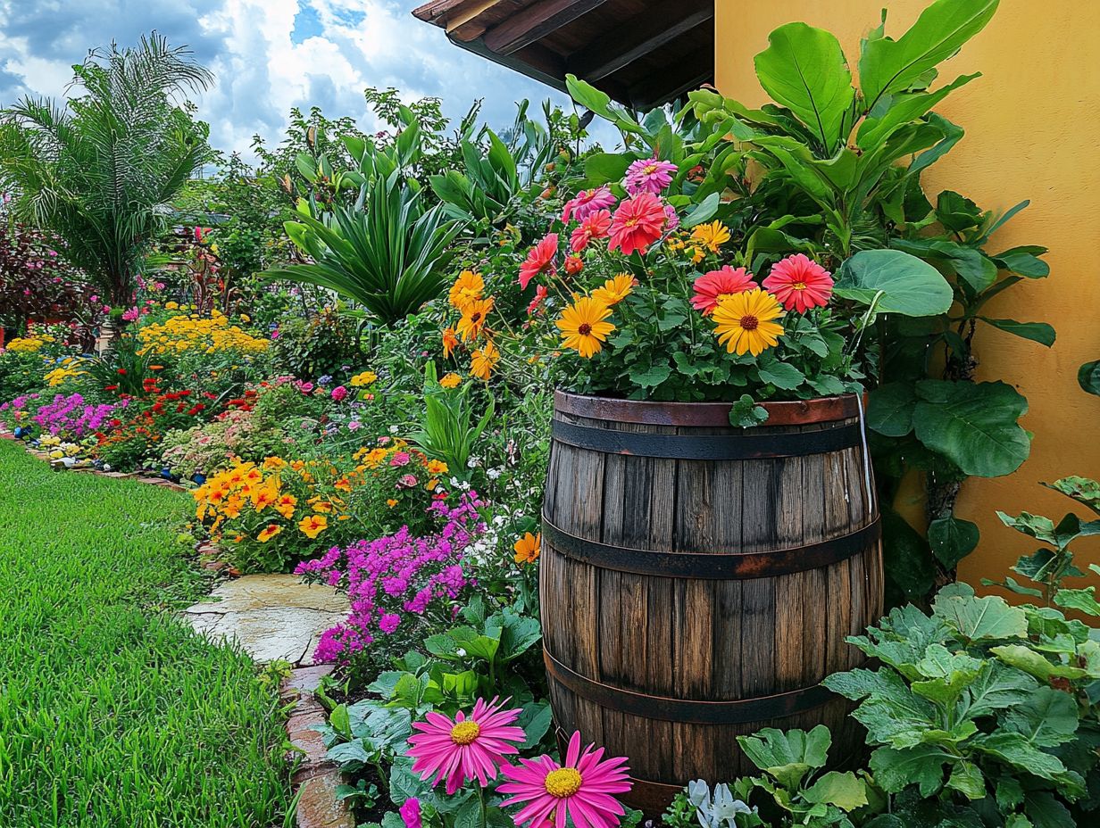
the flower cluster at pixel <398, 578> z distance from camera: 261 cm
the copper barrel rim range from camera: 179 cm
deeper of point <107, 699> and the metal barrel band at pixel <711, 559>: Point <107, 699>
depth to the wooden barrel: 180 cm
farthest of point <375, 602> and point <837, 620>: Point <375, 602>
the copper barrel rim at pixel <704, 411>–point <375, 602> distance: 133 cm
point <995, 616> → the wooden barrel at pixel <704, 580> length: 58 cm
